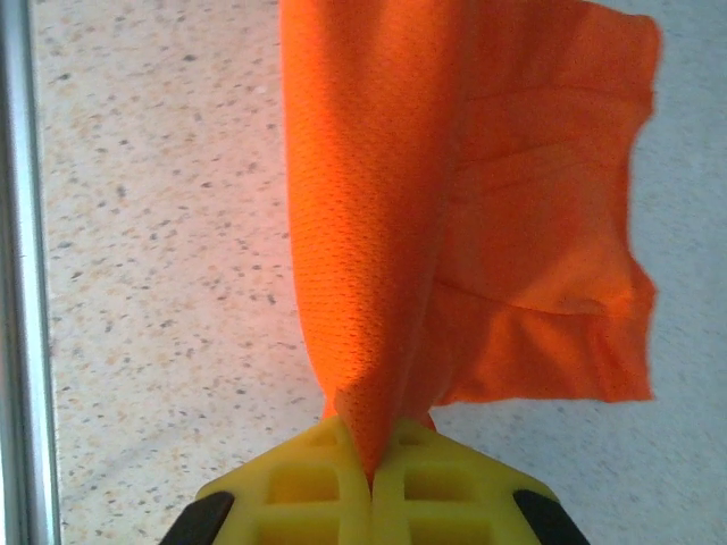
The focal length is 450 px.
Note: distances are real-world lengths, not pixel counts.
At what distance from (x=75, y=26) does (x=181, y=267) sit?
11.6 cm

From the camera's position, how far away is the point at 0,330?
18.5cm

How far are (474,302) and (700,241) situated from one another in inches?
9.25

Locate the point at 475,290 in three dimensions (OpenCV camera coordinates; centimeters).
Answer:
(6.6, 0.8, 26.5)

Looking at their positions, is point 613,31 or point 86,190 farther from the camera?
point 613,31

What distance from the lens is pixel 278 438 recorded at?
227 millimetres

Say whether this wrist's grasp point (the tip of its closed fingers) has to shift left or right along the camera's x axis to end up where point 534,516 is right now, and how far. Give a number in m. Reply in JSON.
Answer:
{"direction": "right", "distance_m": 0.020}

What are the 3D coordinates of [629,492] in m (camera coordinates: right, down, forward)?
(0.196, 0.159, 0.325)

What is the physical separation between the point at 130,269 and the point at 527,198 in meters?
0.228

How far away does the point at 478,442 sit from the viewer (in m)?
0.274

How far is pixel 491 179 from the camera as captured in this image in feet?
0.888

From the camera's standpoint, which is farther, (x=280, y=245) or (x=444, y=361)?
(x=444, y=361)

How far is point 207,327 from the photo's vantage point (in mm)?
215

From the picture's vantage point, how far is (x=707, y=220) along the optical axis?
364 millimetres

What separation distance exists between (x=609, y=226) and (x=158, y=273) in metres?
0.280

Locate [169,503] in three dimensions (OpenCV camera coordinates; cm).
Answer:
(-9.2, 10.6, 20.7)

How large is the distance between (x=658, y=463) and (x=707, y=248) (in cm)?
17.9

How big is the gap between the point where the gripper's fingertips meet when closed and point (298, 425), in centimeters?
14.9

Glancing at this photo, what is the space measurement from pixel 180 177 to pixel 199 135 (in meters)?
0.023

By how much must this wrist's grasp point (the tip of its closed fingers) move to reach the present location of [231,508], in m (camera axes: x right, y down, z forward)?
(-0.019, -0.003, -0.033)

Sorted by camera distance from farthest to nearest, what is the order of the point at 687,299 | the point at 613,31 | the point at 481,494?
the point at 687,299, the point at 613,31, the point at 481,494

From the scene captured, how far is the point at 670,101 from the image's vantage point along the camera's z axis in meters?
0.349

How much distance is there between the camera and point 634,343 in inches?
12.33

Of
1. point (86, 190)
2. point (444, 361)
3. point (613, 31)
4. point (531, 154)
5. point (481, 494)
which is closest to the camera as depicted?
point (481, 494)

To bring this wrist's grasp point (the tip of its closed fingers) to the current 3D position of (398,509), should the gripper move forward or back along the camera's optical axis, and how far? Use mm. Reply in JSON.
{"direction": "back", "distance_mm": 33}

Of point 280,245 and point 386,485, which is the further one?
point 280,245

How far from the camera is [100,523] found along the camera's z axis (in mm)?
196
